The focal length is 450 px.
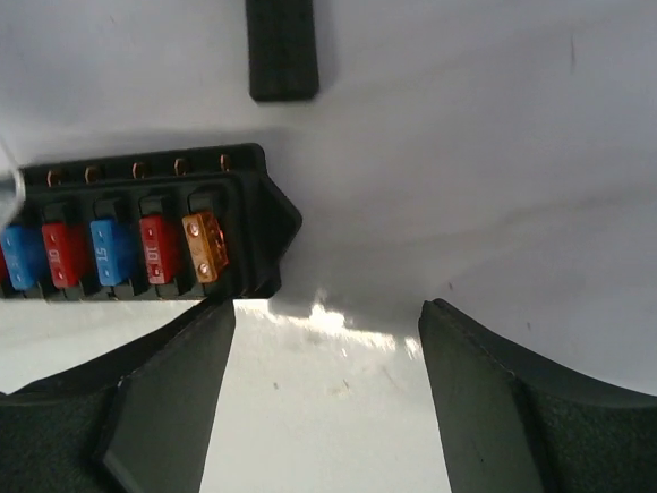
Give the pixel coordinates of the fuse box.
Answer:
[139,234]

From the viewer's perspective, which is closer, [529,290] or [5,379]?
[529,290]

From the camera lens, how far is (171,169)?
0.467 feet

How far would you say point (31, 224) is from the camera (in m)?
0.144

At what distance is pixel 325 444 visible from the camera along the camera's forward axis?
6.84 inches

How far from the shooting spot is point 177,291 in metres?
0.133

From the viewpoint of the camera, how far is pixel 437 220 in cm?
14.1

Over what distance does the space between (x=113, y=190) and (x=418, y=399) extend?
12.4cm

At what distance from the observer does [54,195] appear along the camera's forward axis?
0.140 metres

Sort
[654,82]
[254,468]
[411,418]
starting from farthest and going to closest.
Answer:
1. [254,468]
2. [411,418]
3. [654,82]

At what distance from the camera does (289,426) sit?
175mm

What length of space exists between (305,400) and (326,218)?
0.072m

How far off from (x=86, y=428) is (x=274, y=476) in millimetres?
142

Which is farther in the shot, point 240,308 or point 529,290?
point 240,308

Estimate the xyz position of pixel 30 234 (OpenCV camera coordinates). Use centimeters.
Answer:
(-9.6, -0.4, 14.4)

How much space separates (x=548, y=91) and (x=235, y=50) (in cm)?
9.4

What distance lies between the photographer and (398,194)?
0.463 feet

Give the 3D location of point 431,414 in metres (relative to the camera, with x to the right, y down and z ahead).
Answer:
(0.038, 0.061, 0.161)
